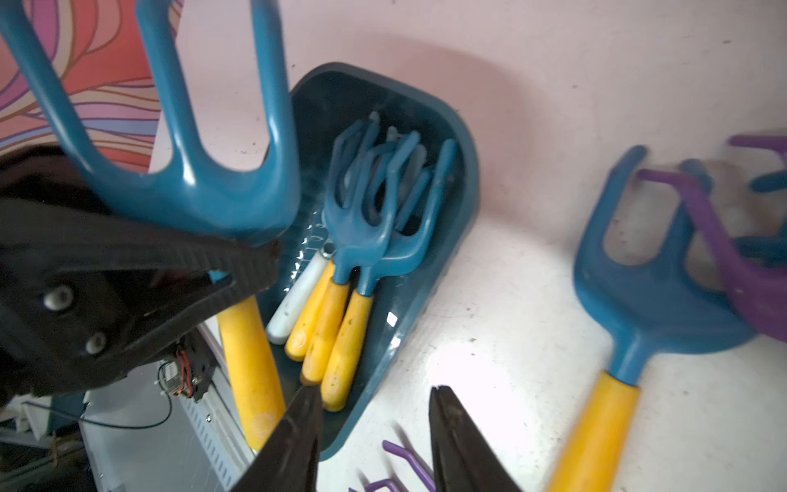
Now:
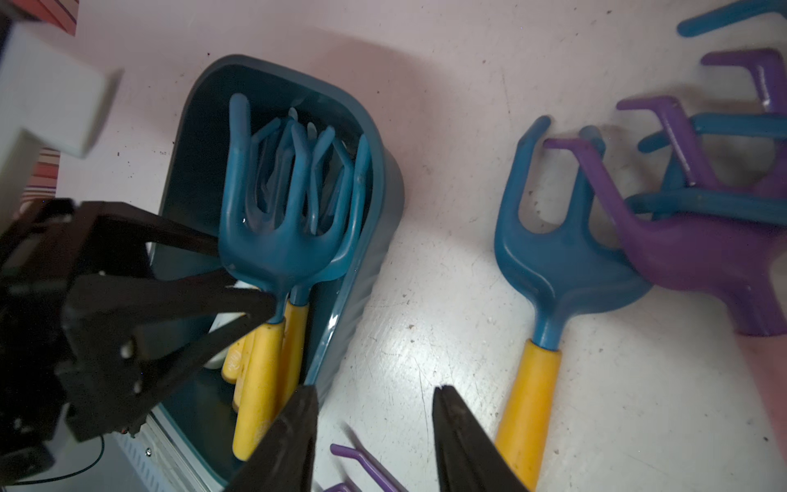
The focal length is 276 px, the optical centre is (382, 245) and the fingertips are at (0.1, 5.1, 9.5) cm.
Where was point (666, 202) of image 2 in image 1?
[783, 249]
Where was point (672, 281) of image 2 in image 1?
[783, 334]
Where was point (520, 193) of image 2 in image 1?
[607, 221]
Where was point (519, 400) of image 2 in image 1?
[588, 430]
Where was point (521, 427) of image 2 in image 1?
[588, 458]
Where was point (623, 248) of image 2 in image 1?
[725, 291]
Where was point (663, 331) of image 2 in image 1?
[766, 385]
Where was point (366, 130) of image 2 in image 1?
[456, 136]
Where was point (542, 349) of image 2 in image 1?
[619, 382]
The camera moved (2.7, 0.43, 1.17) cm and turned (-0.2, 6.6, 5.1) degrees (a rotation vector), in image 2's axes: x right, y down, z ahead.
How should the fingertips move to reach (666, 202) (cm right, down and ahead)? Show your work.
Match in image 1: (783, 249)
Lens distortion: small
Without the rotation = (783, 249) rotated by (0.2, -6.6, -5.1) degrees = (697, 218)
Parallax in x = 697 - 666 = 31 px
Pixels from centre = 697 - 382 = 315 px
Depth = (focal length * move right - pixels from centre * move ahead) / parallax = (276 * 2.7 - 315 * 1.17) / 31 = (745.2 - 368.55) / 31 = 376.65 / 31 = 12.1 cm
Right of the camera = (x - centre x) * depth / focal length = (666 - 382) * 12.1 / 276 = 12.5 cm
Down from the camera = (y - centre y) * depth / focal length = (202 - 245) * 12.1 / 276 = -1.9 cm
From the fingertips = (right, down, depth) - fingertips = (12.5, -1.9, 12.1) - (0.1, 5.1, 9.5) = (12.4, -7.0, 2.6) cm
Between the fingers? no
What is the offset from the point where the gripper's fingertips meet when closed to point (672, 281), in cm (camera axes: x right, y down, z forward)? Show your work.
Match in image 1: (783, 334)
Lens distortion: small
Without the rotation = (783, 334) rotated by (0.2, -6.6, -5.1) degrees = (703, 291)
Parallax in x = 703 - 672 = 31 px
Pixels from centre = 703 - 382 = 321 px
Depth = (focal length * move right - pixels from centre * move ahead) / parallax = (276 * 2.7 - 321 * 1.17) / 31 = (745.2 - 375.57) / 31 = 369.63 / 31 = 11.9 cm
Right of the camera = (x - centre x) * depth / focal length = (672 - 382) * 11.9 / 276 = 12.5 cm
Down from the camera = (y - centre y) * depth / focal length = (281 - 245) * 11.9 / 276 = 1.6 cm
From the fingertips = (right, down, depth) - fingertips = (12.5, 1.6, 11.9) - (0.1, 5.1, 9.5) = (12.4, -3.5, 2.4) cm
Between the fingers? no
